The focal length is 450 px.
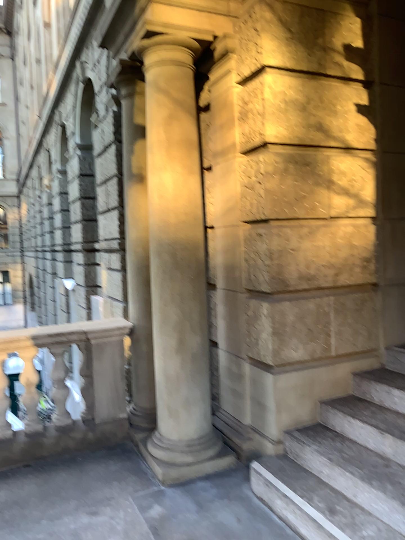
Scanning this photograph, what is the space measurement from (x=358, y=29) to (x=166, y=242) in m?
2.14

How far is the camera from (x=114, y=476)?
10.4ft

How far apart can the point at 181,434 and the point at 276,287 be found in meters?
1.27

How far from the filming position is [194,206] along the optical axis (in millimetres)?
3260

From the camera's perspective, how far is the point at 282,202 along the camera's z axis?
311cm

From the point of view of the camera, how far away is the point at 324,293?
329cm

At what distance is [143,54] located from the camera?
124 inches

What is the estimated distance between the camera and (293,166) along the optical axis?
3.13 meters

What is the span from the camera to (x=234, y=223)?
3.38 m

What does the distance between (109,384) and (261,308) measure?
150cm

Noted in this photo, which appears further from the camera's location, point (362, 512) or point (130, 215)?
point (130, 215)

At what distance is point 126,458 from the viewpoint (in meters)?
3.47

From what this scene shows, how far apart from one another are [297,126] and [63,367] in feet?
8.55

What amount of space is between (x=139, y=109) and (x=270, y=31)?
1.22m

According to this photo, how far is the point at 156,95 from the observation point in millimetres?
3137

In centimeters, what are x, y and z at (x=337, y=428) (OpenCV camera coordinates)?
(91, 109, 298)

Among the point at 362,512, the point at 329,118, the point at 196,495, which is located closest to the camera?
the point at 362,512

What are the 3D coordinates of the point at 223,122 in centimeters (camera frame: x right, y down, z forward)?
(17, -109, 344)

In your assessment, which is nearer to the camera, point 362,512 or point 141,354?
point 362,512

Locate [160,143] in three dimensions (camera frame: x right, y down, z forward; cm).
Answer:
(-29, -85, 313)

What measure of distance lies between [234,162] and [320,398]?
1859mm

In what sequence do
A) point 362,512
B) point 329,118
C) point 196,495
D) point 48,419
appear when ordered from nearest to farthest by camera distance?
1. point 362,512
2. point 196,495
3. point 329,118
4. point 48,419

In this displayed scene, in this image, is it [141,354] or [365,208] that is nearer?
[365,208]
